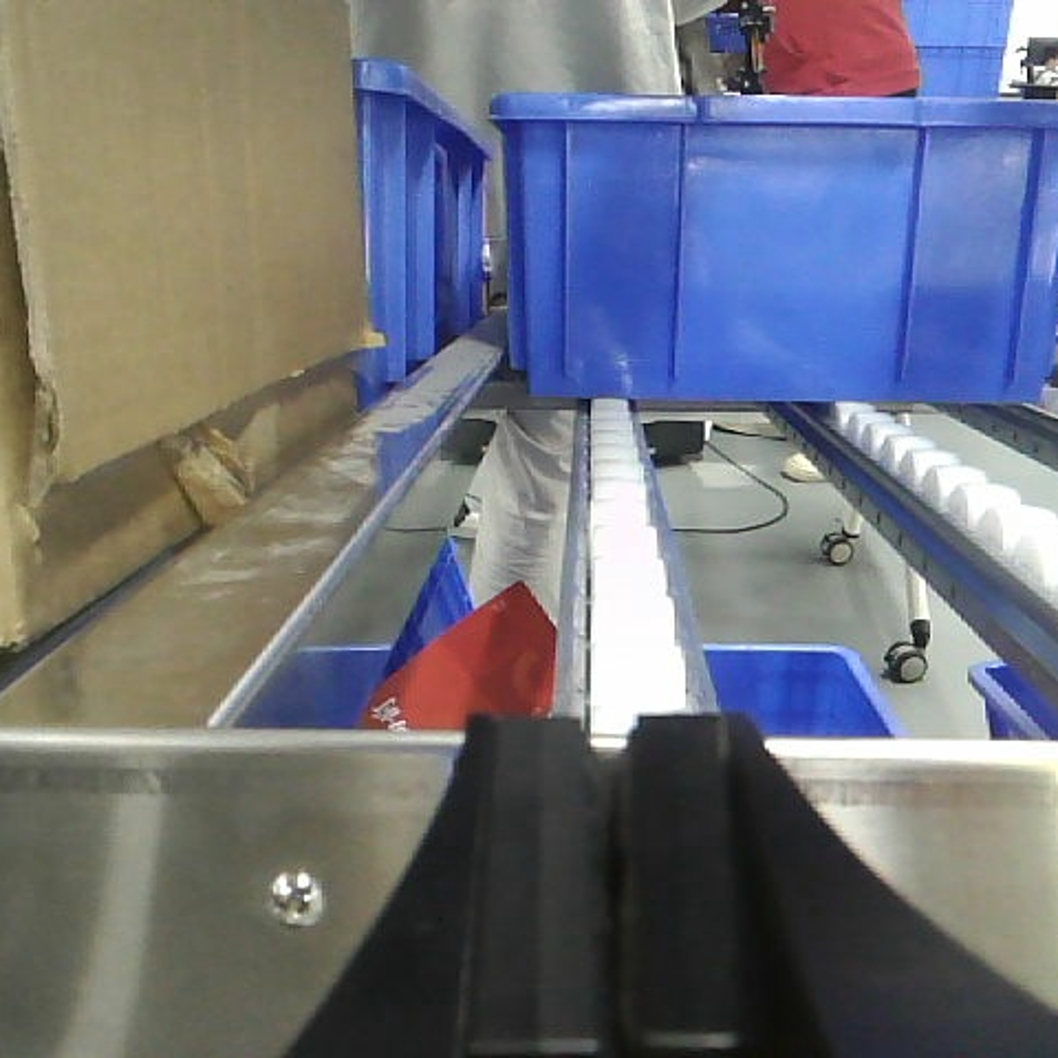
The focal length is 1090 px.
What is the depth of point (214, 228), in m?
0.34
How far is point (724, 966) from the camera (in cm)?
8.1
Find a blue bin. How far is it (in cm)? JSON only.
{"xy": [799, 243], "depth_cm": 64.0}
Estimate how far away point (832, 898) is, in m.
0.08
